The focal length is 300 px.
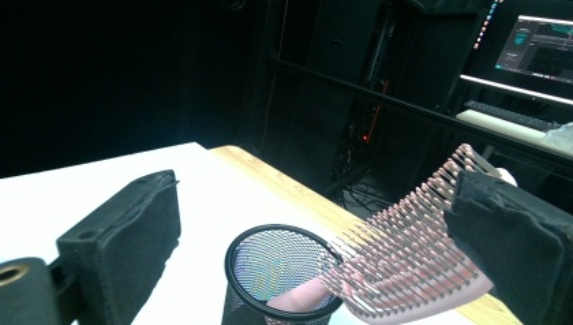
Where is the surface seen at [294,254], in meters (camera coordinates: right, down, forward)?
(0.006, 0.079, 0.255)

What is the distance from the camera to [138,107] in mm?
1136

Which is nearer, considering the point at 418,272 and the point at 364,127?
the point at 418,272

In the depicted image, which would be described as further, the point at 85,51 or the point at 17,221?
the point at 85,51

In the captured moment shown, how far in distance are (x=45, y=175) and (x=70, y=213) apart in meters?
0.10

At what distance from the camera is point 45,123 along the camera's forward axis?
936 millimetres

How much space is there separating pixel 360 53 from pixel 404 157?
64.1 cm

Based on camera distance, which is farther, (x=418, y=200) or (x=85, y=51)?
(x=85, y=51)

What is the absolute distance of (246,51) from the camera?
1.38 m

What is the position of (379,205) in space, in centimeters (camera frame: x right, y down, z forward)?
(59.1, 27.2, 187.2)

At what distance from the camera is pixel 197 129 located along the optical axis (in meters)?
1.38

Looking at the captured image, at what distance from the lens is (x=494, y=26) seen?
125.2cm

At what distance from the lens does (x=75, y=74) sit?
93.6 cm

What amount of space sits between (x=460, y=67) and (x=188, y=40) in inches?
46.06

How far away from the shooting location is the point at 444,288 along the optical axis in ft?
0.45

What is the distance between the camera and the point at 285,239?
0.824 feet

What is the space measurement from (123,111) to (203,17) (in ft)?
1.58

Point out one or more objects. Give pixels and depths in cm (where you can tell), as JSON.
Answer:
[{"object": "black mesh cup", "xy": [283, 276]}, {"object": "keyboard", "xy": [508, 116], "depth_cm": 117.5}, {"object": "lit computer monitor", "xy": [543, 51], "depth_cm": 117.9}, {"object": "pink hairbrush", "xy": [408, 261], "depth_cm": 15.3}]
